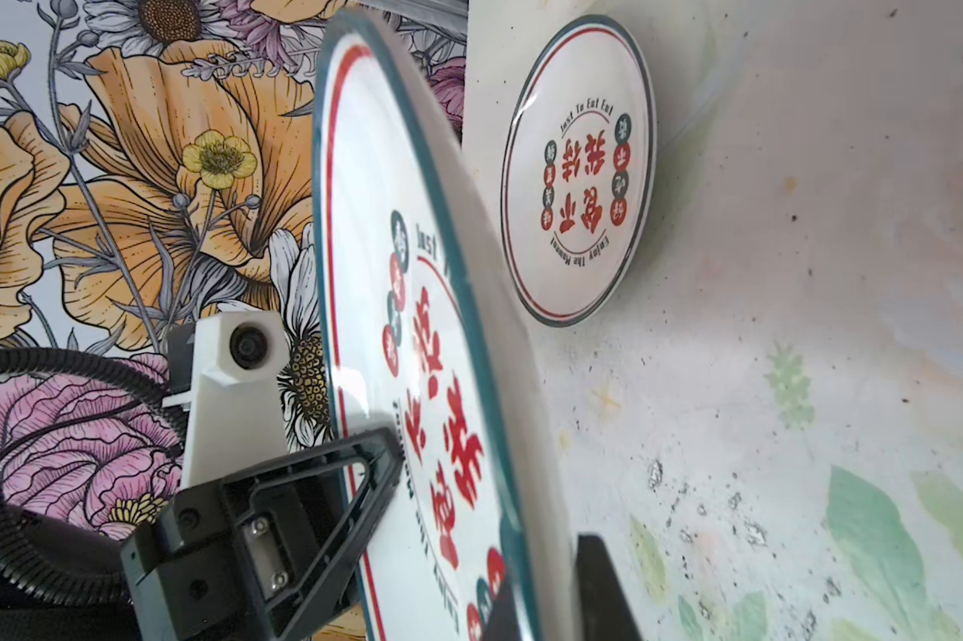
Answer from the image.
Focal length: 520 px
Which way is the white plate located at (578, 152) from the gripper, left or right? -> It's right for the white plate located at (578, 152).
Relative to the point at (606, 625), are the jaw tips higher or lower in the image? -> The jaw tips are higher in the image.
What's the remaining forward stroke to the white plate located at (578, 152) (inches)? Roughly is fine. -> Still 12 inches.
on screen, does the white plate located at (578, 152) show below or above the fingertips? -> In the camera image, the white plate located at (578, 152) is above the fingertips.
